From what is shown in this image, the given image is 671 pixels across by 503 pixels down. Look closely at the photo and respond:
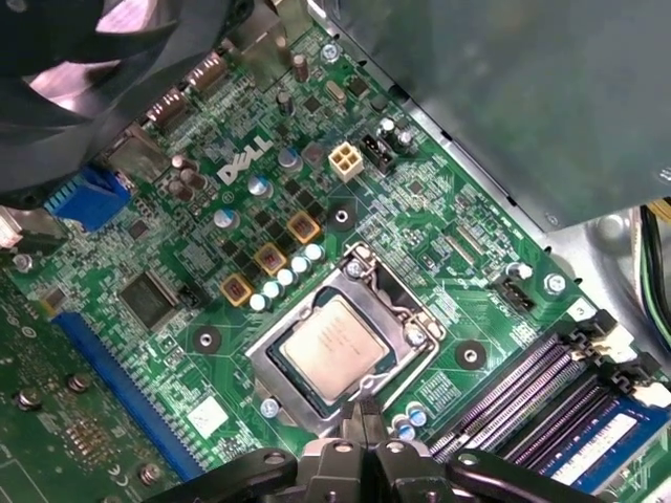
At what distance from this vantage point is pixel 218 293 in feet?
0.563

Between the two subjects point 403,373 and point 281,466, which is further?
point 403,373

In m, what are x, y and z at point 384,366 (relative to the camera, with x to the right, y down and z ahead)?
(0.019, 0.042, 0.160)

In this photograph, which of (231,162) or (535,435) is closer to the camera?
(535,435)

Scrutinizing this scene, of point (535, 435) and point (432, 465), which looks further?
point (535, 435)

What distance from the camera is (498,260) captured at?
166 mm

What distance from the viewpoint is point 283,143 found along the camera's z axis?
0.578 feet

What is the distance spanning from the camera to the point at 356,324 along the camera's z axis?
0.524 ft

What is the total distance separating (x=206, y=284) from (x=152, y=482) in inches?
2.90

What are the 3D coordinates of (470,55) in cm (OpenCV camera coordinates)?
(4.1, -6.2, 12.7)

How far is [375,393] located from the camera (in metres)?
0.160

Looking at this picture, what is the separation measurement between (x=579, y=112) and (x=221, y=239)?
133 mm

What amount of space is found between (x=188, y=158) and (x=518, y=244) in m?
0.141

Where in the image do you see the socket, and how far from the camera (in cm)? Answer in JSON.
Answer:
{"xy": [341, 341], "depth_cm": 16.0}

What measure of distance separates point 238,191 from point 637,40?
13.9 cm

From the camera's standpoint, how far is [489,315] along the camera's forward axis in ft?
0.537

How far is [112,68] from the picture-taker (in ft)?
0.401

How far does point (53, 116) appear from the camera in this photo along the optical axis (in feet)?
0.371
